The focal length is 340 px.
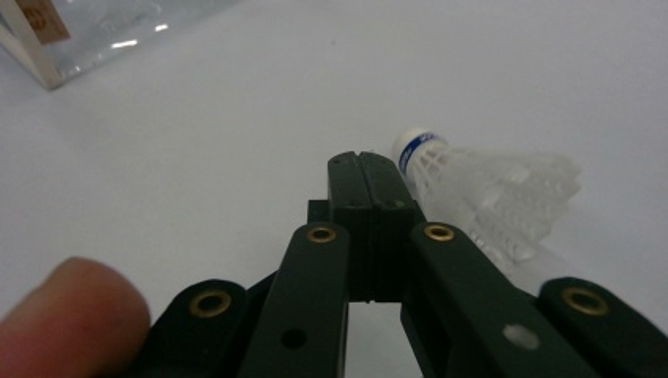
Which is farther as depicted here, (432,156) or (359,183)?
(432,156)

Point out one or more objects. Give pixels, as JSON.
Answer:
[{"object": "shuttlecock", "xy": [490, 196]}]

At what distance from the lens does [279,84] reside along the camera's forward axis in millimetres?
233

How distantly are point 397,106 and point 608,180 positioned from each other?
0.12 meters

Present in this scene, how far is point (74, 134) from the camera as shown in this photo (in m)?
0.21

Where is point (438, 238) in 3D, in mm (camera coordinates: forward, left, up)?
(74, -23, -11)

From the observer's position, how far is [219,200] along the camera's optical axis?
183 millimetres

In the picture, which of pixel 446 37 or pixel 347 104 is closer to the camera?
pixel 347 104

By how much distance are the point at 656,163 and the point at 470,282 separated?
0.643 feet

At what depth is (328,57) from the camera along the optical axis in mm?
247

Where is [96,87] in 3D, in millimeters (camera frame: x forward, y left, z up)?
(240, 167, 72)

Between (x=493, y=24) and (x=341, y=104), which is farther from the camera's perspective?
(x=493, y=24)

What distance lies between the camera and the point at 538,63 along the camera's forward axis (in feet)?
0.77

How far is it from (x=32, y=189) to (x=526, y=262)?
264mm

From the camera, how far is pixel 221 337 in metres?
0.05

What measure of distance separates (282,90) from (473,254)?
18.9cm

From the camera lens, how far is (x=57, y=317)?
0.158 ft

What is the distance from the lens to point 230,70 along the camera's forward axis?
0.24 meters
